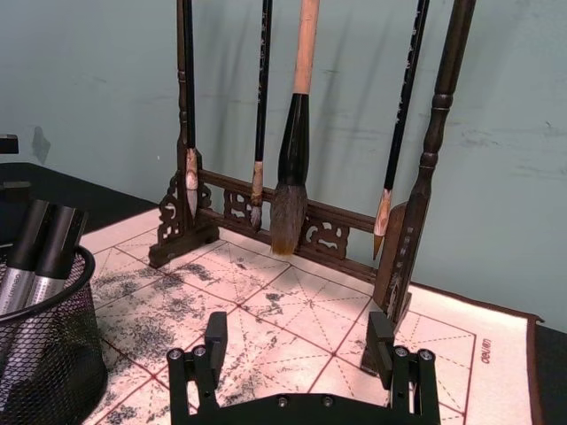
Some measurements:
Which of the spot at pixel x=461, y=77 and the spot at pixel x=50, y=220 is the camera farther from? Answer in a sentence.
The spot at pixel x=461, y=77 is further.
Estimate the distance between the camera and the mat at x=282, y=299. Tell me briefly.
About 35.2cm from the camera.
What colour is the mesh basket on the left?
The mesh basket is black.
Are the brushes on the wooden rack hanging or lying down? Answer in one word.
Hanging
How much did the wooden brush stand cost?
The photo can't tell me what the stand cost.
